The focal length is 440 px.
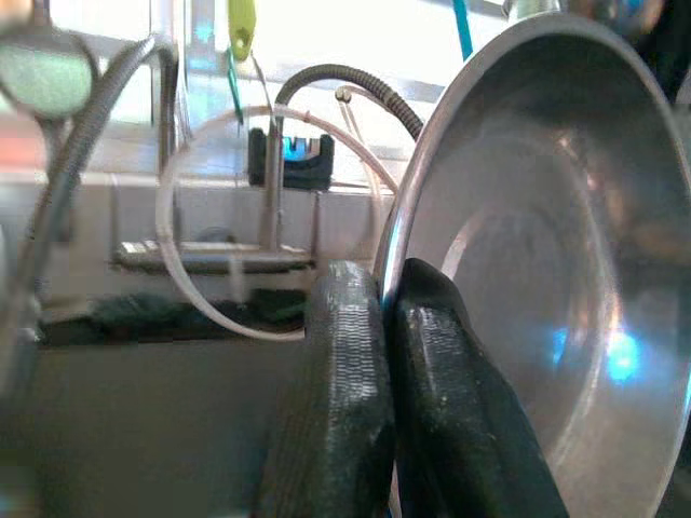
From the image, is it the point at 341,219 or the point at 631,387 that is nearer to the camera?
the point at 631,387

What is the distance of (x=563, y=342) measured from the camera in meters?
0.19

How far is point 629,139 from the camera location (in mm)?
175

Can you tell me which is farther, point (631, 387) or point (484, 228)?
point (631, 387)

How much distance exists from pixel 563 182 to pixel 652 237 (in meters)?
0.05

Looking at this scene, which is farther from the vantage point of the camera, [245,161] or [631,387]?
[245,161]

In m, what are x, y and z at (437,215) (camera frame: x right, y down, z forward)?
(0.029, -0.014, 0.140)

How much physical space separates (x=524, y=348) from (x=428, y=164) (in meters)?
0.12

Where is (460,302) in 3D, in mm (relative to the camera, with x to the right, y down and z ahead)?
(21, 9, 83)

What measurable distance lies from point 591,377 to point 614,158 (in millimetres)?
97

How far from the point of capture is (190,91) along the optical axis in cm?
37.2

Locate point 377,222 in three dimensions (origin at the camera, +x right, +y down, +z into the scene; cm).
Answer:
(3.2, -3.9, 49.0)

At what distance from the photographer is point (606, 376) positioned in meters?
0.19

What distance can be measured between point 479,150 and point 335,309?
0.10 metres

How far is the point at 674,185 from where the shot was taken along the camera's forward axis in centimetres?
17.8

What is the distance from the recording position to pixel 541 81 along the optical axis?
0.14 meters

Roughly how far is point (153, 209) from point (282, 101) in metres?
0.16

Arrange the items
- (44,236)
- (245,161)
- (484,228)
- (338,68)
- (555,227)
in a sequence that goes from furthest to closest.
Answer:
(245,161) > (338,68) > (44,236) > (555,227) > (484,228)

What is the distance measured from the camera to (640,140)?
0.570 ft

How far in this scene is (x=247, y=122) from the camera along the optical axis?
398 mm

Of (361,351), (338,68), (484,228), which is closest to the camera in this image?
(361,351)

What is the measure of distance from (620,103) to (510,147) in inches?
1.91

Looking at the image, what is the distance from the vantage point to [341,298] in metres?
0.08
